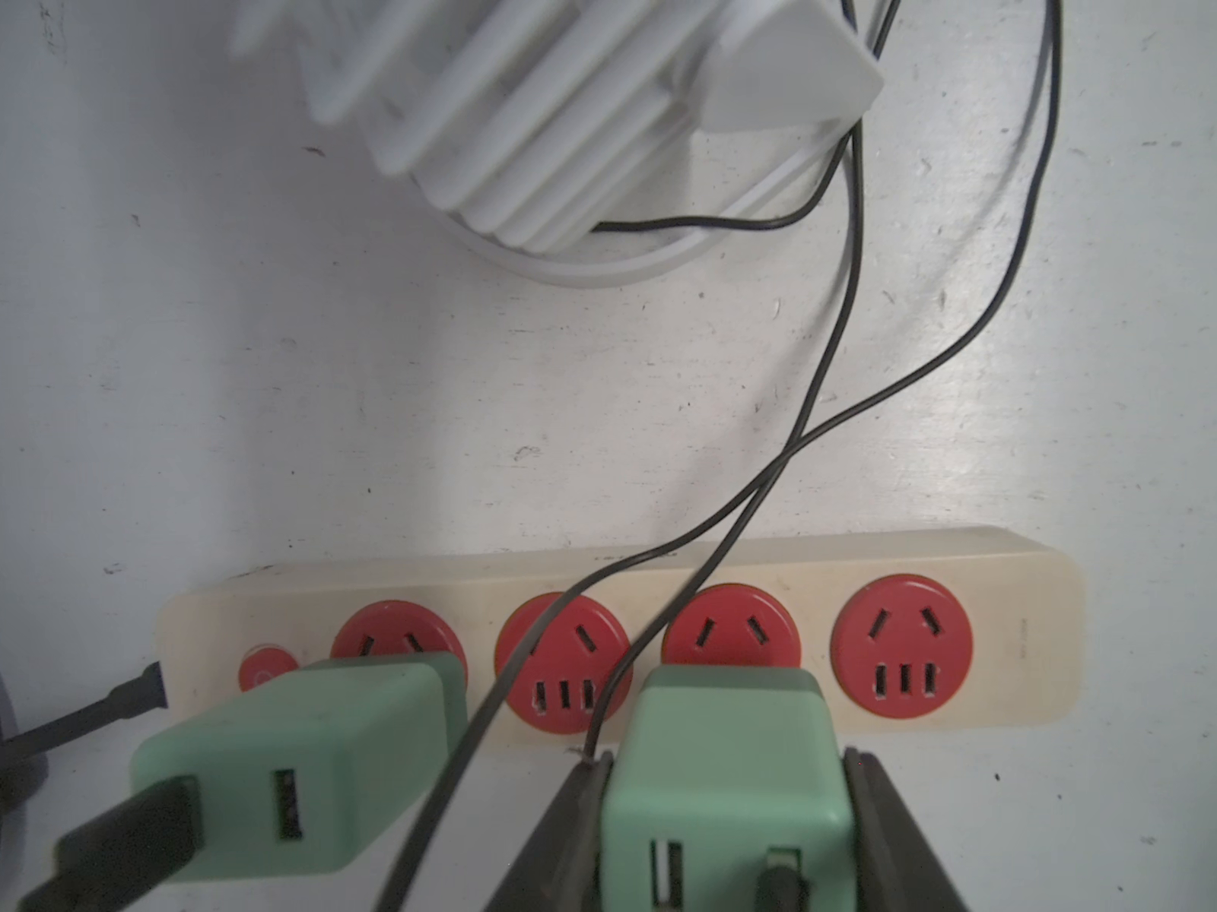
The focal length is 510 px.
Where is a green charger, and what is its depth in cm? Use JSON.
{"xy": [730, 727], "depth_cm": 9.4}
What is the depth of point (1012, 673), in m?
0.137
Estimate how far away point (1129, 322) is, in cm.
14.9
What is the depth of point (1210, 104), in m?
0.141
